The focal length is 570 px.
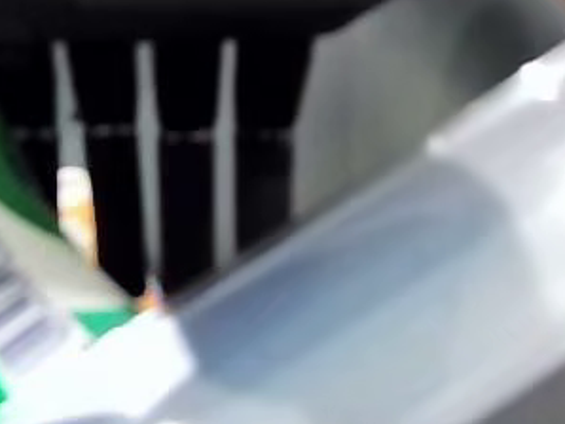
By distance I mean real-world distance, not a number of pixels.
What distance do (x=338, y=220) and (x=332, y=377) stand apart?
2.8 cm

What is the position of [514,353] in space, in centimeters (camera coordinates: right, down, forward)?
(3.4, 2.1, 9.9)

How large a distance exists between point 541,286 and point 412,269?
19 millimetres

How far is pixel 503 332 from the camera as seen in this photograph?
99 millimetres

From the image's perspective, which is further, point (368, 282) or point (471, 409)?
point (368, 282)

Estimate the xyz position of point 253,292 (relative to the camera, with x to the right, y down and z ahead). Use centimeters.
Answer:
(-0.5, 1.4, 10.0)

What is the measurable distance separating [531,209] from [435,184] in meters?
0.01

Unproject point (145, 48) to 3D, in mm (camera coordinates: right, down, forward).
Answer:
(-24, -29, 97)

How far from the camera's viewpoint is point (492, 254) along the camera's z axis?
0.334ft

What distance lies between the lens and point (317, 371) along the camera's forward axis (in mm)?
93

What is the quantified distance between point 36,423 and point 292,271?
0.156ft

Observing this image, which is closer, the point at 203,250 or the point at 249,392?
the point at 249,392

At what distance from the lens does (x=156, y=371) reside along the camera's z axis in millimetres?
91

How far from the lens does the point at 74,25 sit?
6.9cm

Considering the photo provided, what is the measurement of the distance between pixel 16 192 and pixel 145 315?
32 millimetres

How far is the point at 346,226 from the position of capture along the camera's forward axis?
0.11 m

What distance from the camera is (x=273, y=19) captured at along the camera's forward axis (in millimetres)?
73

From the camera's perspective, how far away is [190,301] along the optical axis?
100 millimetres

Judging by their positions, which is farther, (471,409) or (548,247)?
(548,247)

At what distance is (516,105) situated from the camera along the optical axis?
0.11m

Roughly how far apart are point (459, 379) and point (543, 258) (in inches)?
0.96
